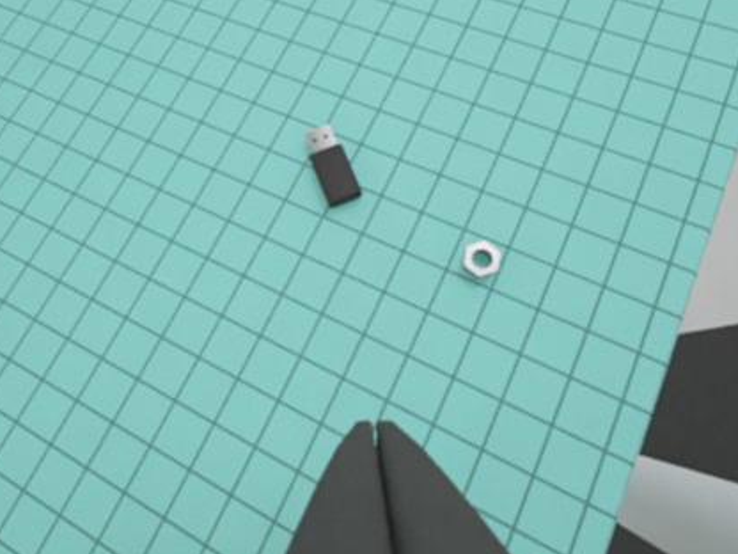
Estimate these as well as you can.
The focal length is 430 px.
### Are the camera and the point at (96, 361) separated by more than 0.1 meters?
yes

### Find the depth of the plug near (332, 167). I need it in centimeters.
18.5 centimeters

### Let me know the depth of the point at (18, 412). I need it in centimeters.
17.4 centimeters

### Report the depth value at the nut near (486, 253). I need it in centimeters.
17.8 centimeters

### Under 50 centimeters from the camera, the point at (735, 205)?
no

